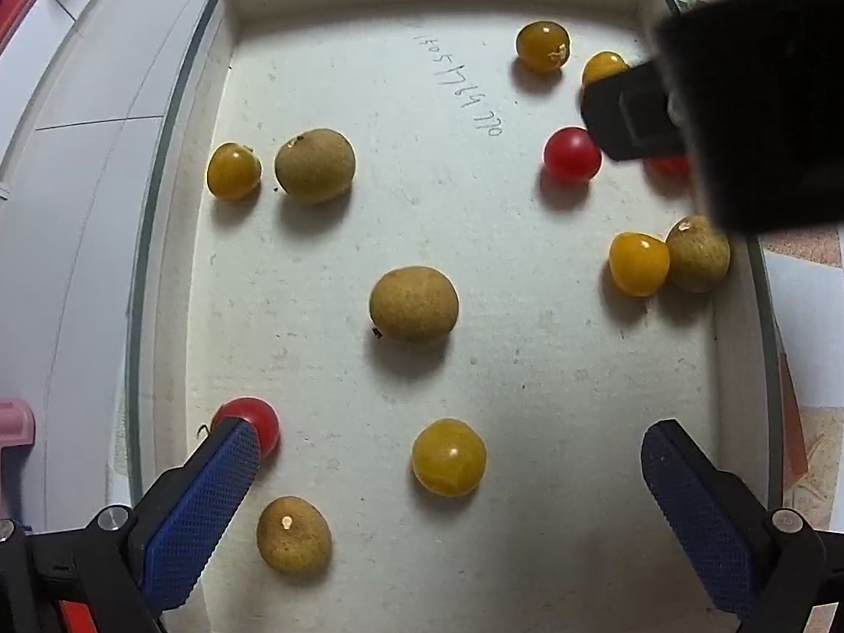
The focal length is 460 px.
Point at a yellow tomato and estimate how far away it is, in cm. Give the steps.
Pixel: (449, 458)
Endpoints: (412, 451), (486, 465)
Size in the image = sqrt((486 - 412)**2 + (465 - 451)**2) = 75 px
Physical size ~ 2.2 cm
Distance from the camera = focal length * physical size / size in the image = 460 * 2.2 / 75 = 13.5 cm
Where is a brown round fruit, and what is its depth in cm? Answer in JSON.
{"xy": [414, 305], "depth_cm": 13.2}
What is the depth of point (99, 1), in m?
0.973
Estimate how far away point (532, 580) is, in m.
0.134
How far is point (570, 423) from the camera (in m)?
0.147
